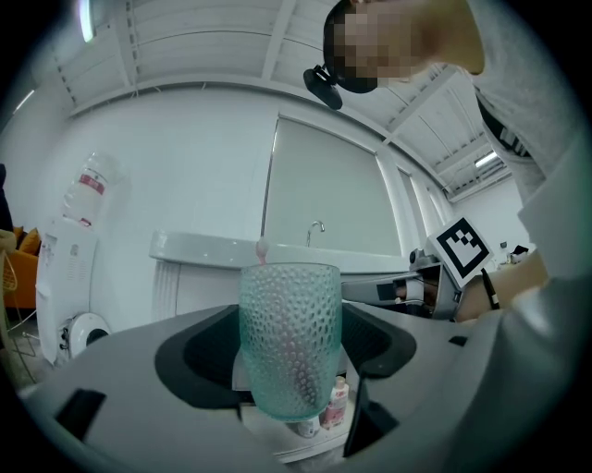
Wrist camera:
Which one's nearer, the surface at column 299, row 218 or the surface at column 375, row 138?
the surface at column 299, row 218

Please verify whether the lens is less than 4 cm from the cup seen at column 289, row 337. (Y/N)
N

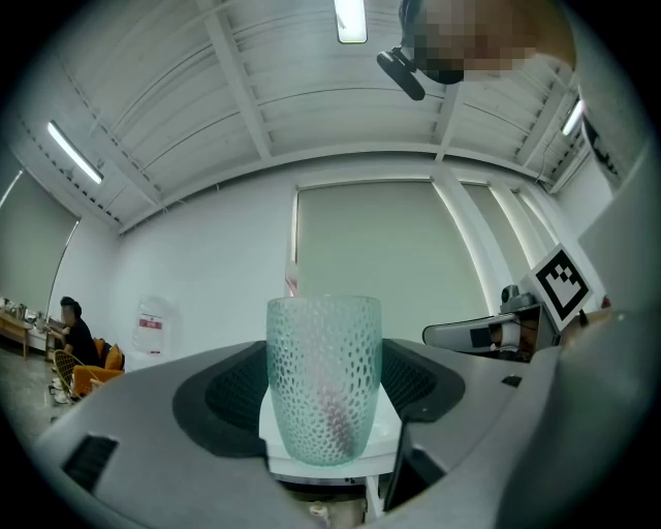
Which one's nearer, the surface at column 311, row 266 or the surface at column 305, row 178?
the surface at column 311, row 266

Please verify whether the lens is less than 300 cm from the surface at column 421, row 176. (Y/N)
Y

